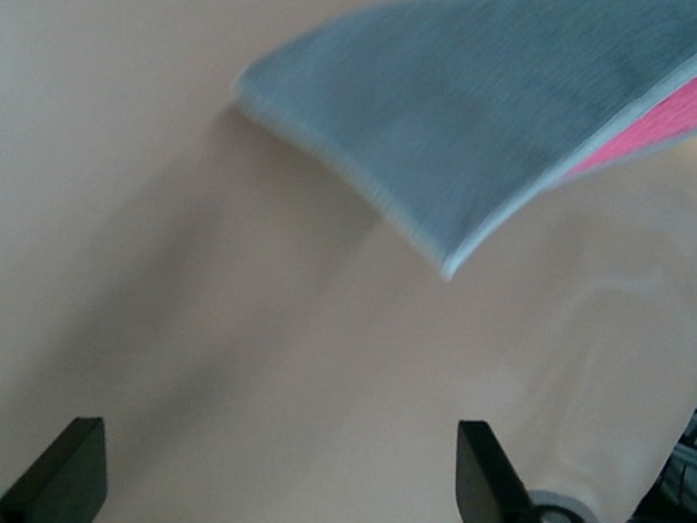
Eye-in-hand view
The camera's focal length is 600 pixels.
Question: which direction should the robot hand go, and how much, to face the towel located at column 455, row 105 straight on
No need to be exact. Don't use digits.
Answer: right by seventy-eight millimetres and up by one hundred two millimetres

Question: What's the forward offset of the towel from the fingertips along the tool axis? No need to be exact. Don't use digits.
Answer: one hundred forty-six millimetres

